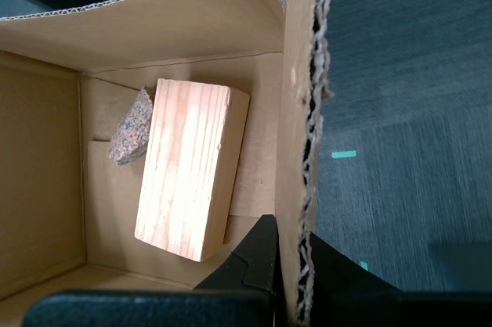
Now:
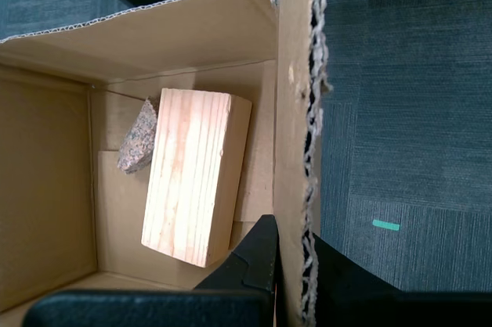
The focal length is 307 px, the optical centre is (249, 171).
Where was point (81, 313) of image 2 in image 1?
on the gripper
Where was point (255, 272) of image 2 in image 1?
on the gripper
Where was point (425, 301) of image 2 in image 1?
on the gripper
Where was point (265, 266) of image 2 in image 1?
on the gripper
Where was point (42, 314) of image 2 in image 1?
on the gripper
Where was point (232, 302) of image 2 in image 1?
on the gripper
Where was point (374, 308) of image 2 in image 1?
on the gripper
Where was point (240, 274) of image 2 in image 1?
on the gripper
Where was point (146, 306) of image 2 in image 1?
on the gripper
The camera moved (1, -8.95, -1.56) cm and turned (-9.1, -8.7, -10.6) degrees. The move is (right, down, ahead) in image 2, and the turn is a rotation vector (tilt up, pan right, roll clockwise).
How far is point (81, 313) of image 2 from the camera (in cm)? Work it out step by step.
Same point in image 1: it moves with the camera, so can't triangulate
Estimated depth ≈ 3.5 cm
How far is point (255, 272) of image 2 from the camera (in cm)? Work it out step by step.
Same point in image 1: it moves with the camera, so can't triangulate
Estimated depth ≈ 6.4 cm
